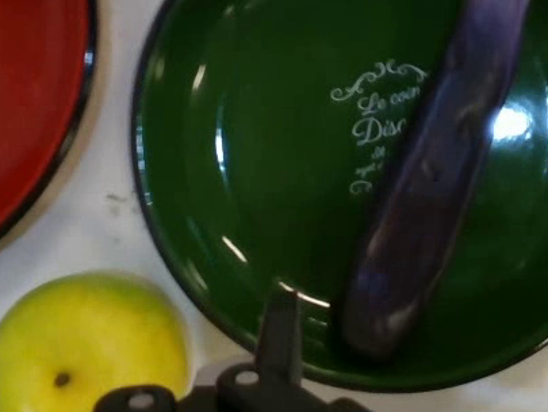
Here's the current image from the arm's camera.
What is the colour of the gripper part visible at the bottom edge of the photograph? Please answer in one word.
Black
I want to know how far the purple eggplant seen at column 441, row 145 is from the green plate seen at column 260, row 130. Tell me briefly.
It comes to 91 mm.
For this image, determine the depth of the surface at column 125, row 363. Tell me briefly.
I'd estimate 335 mm.
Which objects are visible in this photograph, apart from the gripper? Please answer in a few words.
Green plate, eggplant, red plate, yellow-green round fruit
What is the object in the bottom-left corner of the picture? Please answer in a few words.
A yellow-green round fruit
I need to know if the purple eggplant seen at column 441, row 145 is closer than 160 mm to the camera. Yes or no?
No.
Can you tell if the green plate seen at column 260, row 130 is more than 800 mm away from the camera? Yes or no?
No.
